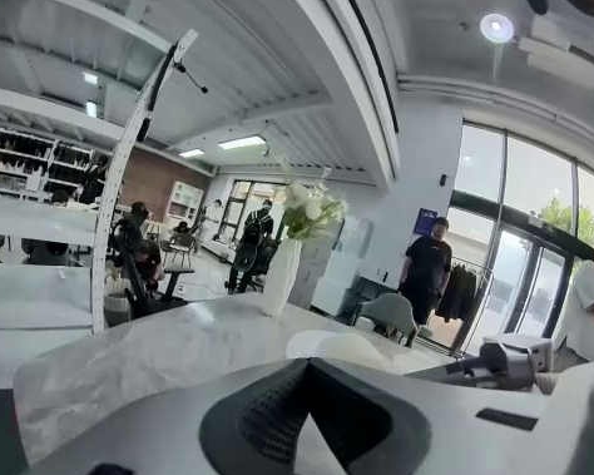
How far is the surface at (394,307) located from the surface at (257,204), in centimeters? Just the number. 418
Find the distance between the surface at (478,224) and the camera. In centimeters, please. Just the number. 247
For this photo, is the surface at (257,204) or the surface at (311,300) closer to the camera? surface at (311,300)
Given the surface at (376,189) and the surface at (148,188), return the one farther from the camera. surface at (148,188)
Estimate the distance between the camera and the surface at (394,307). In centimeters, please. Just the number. 141
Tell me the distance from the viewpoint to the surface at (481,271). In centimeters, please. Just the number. 229
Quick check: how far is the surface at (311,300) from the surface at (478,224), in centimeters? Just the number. 317
